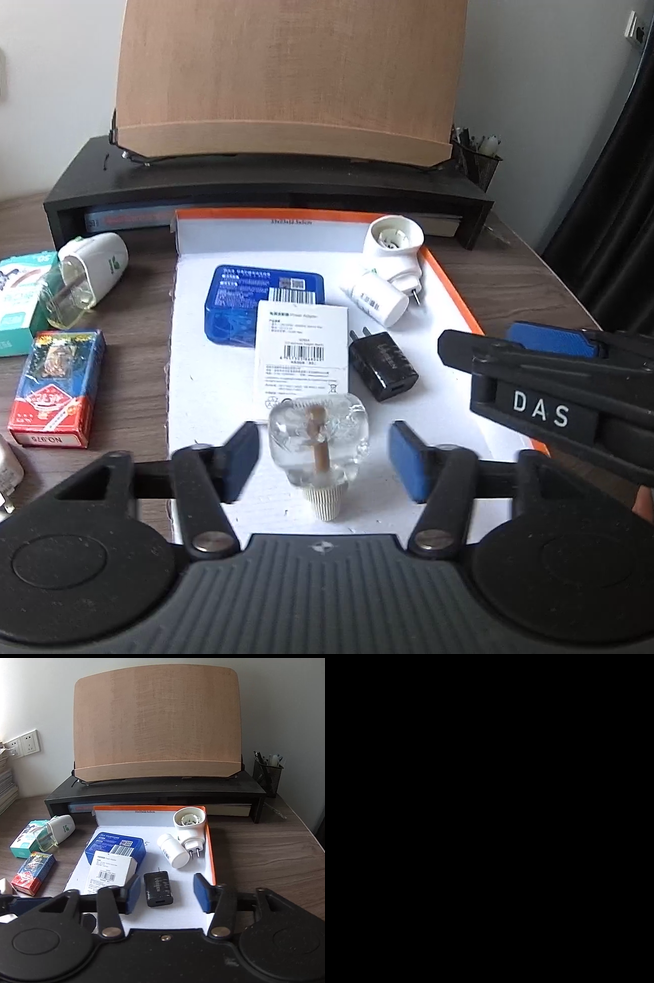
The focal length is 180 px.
From the viewpoint of this photo, the white orange-edged tray at [209, 858] is 0.250 meters away.
The distance between the lens and the black plastic charger block at [159, 888] is 0.238 meters.
From the lens, pixel [206, 714] is about 0.359 meters away.
Measured point to point, pixel [268, 850] and the black plastic charger block at [159, 888] are 0.224 meters apart.
The estimated distance from pixel [206, 714] to pixel [30, 769] is 0.629 meters.
